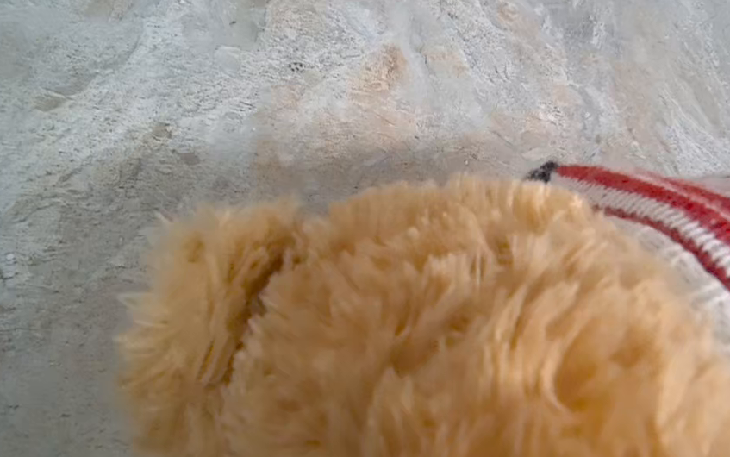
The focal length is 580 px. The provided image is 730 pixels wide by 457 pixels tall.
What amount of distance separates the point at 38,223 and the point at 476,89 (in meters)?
0.184

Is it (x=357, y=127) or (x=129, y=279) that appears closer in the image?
(x=129, y=279)

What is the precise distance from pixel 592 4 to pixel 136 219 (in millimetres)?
271

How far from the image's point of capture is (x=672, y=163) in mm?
306

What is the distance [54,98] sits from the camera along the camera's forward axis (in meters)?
0.211

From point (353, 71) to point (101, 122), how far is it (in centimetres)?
9.9

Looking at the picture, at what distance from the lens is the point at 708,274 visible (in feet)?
0.286

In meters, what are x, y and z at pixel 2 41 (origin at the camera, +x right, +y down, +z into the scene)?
(-0.119, -0.058, 0.213)

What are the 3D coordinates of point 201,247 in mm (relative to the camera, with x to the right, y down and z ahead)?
(-26, 3, 100)

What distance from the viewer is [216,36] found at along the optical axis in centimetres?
23.9

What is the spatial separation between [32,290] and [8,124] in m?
0.053

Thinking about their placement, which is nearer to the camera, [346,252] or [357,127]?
[346,252]

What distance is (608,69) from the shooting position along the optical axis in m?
0.314

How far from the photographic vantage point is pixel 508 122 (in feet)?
0.903

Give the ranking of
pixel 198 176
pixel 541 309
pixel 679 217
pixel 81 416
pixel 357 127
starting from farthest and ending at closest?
pixel 357 127 → pixel 198 176 → pixel 81 416 → pixel 679 217 → pixel 541 309

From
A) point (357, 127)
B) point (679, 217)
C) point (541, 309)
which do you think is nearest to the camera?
point (541, 309)

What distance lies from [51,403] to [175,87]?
108 mm

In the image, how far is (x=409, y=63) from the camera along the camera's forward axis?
26.7 cm

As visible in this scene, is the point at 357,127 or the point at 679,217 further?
the point at 357,127

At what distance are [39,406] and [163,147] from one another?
0.282ft

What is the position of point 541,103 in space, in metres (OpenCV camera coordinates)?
(0.091, -0.059, 0.287)

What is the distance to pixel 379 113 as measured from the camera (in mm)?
252

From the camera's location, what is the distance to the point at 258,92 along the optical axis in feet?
0.776
